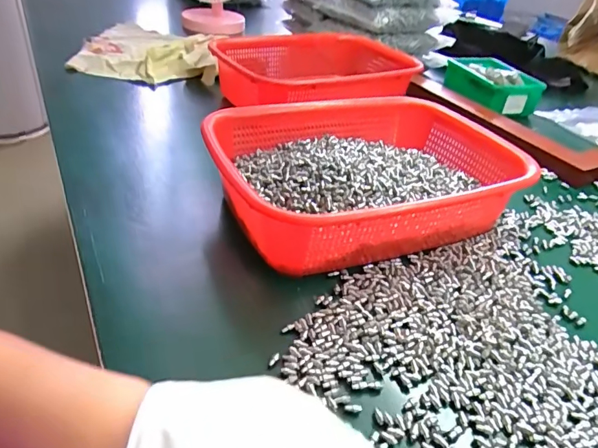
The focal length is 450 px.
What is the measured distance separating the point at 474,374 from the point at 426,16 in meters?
0.736

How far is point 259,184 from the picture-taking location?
41.4 centimetres

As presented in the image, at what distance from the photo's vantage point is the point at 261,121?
18.45 inches

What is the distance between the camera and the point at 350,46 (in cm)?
80.4

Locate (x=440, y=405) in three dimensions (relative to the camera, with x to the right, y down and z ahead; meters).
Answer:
(0.088, 0.114, 0.284)

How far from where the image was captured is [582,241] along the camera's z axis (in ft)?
1.470

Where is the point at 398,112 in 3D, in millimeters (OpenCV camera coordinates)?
(116, -130, 527)

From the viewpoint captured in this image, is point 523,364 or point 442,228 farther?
point 442,228

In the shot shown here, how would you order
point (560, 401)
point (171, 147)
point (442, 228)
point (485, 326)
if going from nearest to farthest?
point (560, 401) → point (485, 326) → point (442, 228) → point (171, 147)

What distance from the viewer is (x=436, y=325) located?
13.15 inches

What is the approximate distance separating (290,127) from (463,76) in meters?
0.415

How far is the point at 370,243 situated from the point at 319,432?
0.638ft

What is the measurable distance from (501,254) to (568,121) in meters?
0.434

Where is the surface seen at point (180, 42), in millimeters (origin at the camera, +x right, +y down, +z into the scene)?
(-210, -321, 802)

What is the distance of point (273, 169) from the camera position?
0.435 meters

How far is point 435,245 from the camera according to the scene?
411 mm

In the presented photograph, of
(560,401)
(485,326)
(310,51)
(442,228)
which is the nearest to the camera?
(560,401)

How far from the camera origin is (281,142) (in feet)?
1.592

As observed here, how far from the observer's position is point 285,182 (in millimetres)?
411

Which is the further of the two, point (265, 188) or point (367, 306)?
point (265, 188)

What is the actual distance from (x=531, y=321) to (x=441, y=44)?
688 mm

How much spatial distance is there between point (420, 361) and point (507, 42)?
1.102 metres

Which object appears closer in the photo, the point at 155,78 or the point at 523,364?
the point at 523,364
